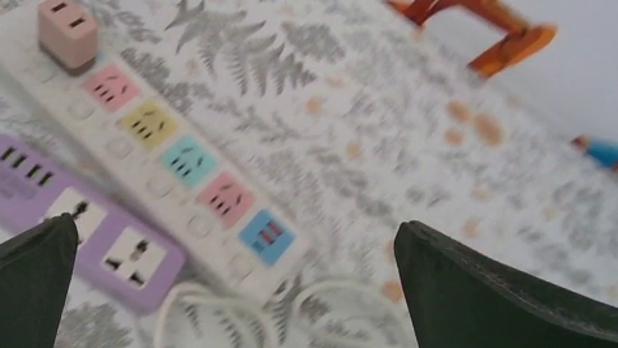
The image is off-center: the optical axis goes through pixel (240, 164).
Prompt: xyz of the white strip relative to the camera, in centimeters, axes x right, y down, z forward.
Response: [-6.0, -0.3, 38.9]

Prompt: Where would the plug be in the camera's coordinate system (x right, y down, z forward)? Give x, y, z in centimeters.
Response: [-12.2, -9.4, 35.9]

